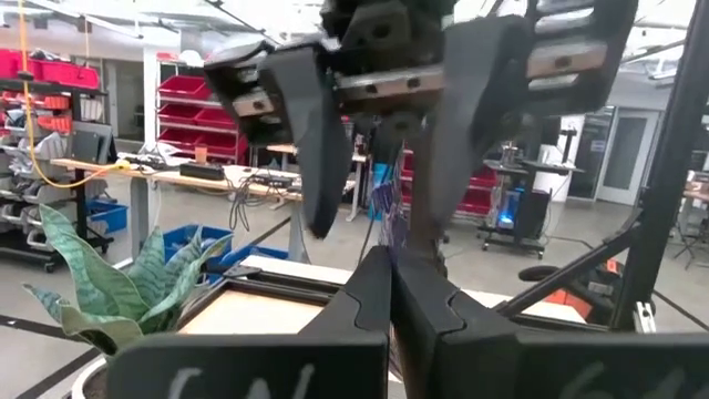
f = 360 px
distance from camera to point (96,77) (metres): 2.4
point (433,171) distance from lens (metres): 0.1
point (660,311) depth value (metres): 2.8
lens-to-point (482,283) distance (metres): 2.9
point (348,225) depth from viewpoint (metres): 4.1
